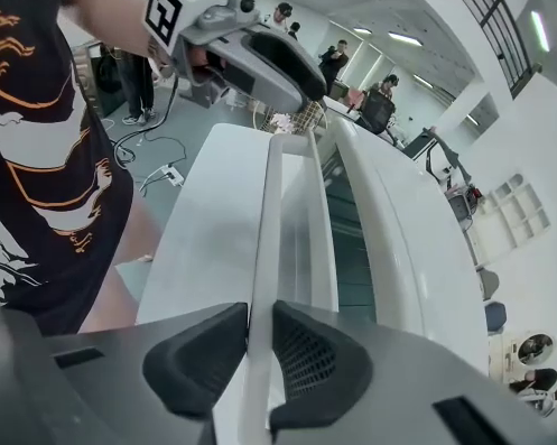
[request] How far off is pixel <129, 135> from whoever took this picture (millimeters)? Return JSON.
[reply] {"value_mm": 1078}
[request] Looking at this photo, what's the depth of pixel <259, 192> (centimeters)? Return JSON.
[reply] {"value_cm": 35.8}
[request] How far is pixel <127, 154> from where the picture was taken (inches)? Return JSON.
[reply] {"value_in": 39.3}
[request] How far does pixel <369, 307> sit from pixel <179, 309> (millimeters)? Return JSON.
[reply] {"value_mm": 365}
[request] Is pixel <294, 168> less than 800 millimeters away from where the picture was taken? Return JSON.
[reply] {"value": true}
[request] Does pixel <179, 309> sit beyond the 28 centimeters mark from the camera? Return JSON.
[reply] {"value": false}
